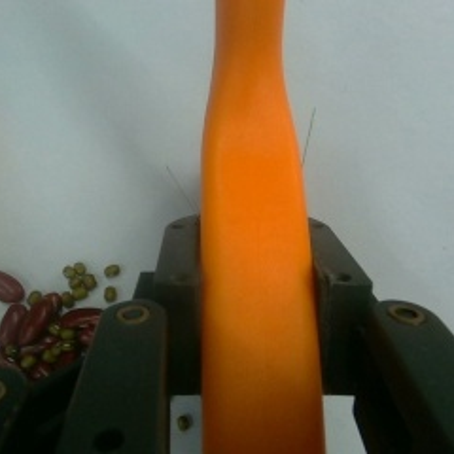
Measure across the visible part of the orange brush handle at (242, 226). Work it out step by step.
Actual size: about 2.2 cm
Edges: (201, 227), (306, 226)
Apparent size = sqrt((306 - 201)^2 + (227 - 226)^2) = 105 px
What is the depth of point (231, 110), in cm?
9.5
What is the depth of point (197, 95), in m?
0.174
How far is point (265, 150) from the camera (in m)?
0.092
